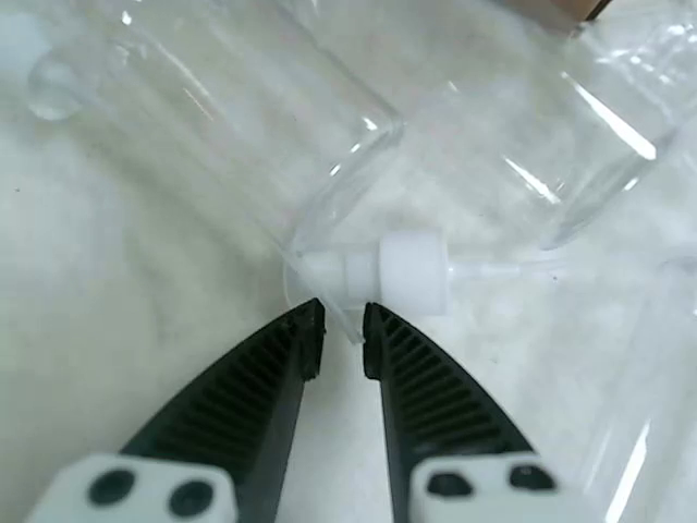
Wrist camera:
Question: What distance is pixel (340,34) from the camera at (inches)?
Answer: ~6.7 in

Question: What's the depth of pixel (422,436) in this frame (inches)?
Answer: ~3.5 in

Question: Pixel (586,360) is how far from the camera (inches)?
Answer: ~6.1 in

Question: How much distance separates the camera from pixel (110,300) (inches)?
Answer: ~6.2 in

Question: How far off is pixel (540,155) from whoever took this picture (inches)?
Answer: ~6.4 in

